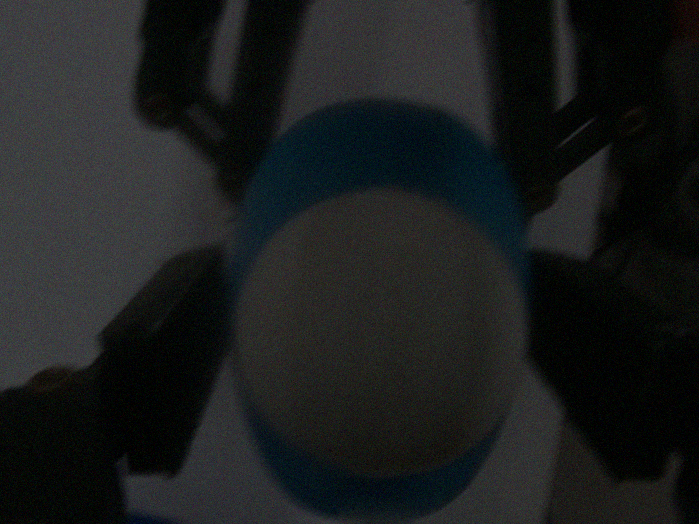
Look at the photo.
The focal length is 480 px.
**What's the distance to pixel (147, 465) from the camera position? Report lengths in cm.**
Somewhere near 7.3 cm.

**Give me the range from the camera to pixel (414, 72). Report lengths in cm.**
The depth is 31.8 cm.

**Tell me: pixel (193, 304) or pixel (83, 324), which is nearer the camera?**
The nearer one is pixel (193, 304).

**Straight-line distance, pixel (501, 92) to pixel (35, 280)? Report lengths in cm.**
Around 35.2 cm.

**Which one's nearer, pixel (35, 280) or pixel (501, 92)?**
Pixel (501, 92) is nearer.

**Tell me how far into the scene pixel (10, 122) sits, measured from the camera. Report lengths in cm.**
Depth: 32.8 cm.

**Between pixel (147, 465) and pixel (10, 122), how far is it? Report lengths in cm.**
Somewhere around 35.8 cm.

